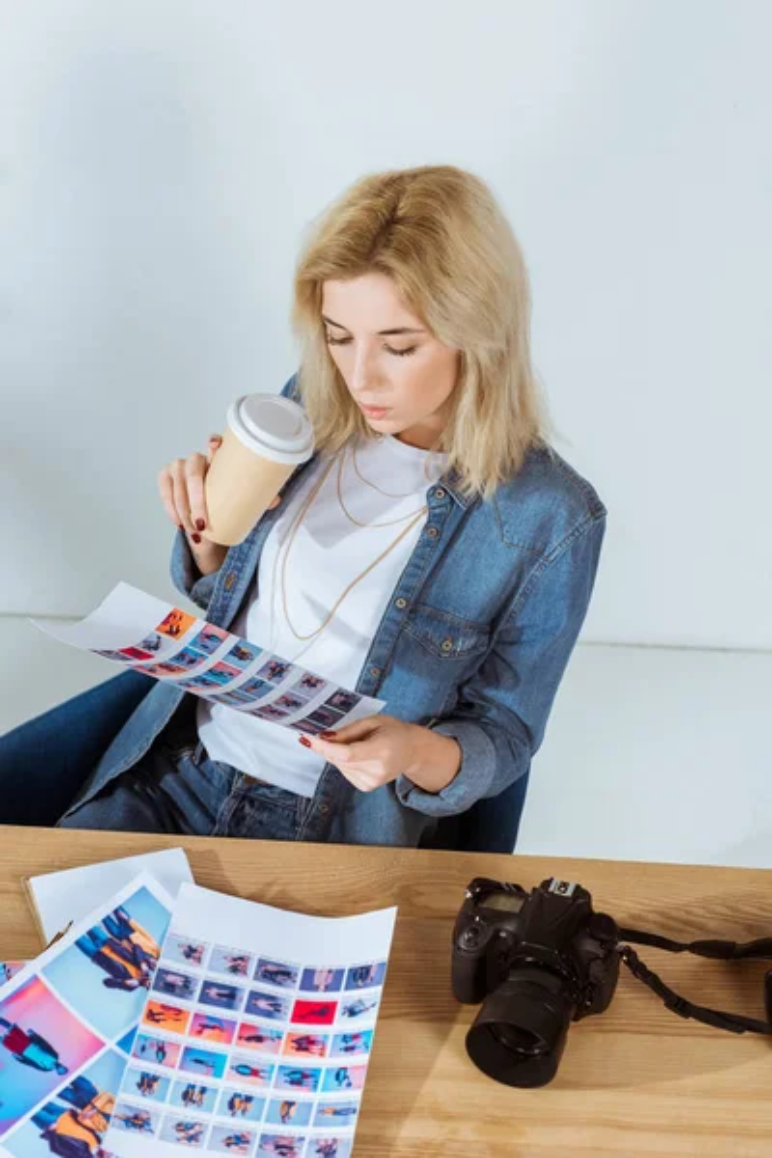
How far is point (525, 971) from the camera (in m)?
1.017
